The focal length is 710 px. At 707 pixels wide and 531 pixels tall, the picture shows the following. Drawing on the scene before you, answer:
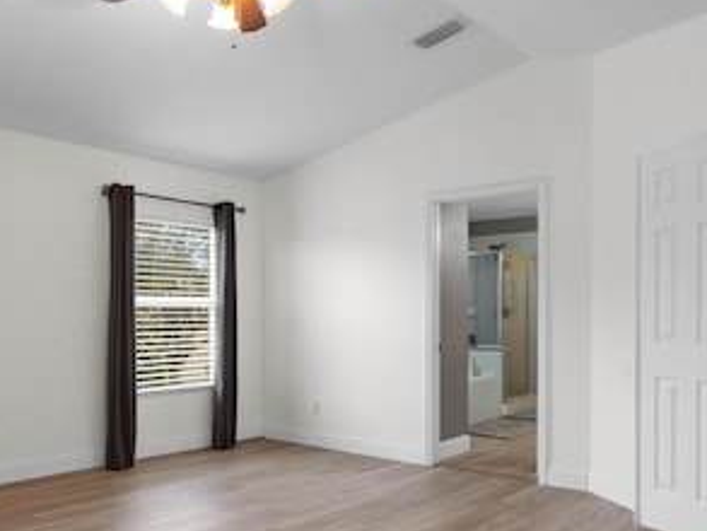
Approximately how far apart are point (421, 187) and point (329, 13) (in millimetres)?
2039

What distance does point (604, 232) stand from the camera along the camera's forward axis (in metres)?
4.91

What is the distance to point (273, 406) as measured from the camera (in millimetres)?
6812

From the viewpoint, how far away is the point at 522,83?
216 inches

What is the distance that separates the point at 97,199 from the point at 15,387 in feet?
5.26

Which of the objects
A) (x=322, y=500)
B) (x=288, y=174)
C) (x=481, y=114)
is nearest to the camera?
(x=322, y=500)

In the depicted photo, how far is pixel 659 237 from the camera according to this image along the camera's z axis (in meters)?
4.21

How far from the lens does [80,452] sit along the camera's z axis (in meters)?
5.18

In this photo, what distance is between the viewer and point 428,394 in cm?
578

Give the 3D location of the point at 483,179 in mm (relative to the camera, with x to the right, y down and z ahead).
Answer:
(934, -619, 5630)

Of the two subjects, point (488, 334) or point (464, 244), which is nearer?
point (464, 244)

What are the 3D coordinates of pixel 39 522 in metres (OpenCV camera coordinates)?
(-1.83, 1.50, 3.82)

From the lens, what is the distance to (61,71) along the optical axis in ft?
14.1

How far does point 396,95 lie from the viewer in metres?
5.64

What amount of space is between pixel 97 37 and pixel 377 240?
295cm

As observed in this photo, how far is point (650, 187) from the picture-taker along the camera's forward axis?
14.1 feet

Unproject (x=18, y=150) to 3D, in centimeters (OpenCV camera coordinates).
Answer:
(-244, -83, 495)

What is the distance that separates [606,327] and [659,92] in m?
1.44

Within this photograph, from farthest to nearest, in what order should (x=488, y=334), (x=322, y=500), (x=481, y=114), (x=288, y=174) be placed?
(x=488, y=334) > (x=288, y=174) > (x=481, y=114) > (x=322, y=500)

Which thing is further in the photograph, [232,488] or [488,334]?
[488,334]

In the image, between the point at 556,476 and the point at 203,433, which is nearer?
the point at 556,476

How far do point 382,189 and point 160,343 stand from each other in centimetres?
231

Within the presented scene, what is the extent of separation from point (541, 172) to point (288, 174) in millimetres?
2458
